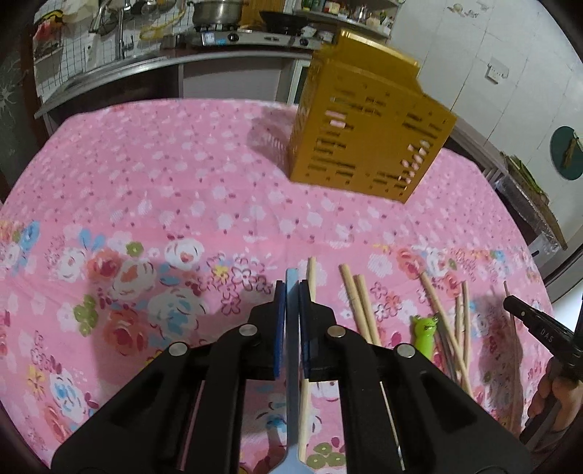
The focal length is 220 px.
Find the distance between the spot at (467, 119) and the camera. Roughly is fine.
40 in.
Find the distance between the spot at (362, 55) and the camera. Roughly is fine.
7 in.
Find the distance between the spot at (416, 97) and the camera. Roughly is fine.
6 in.
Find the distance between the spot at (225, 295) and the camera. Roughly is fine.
6 in.
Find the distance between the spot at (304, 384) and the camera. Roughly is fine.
5 in.
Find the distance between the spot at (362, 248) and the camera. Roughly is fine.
8 in.
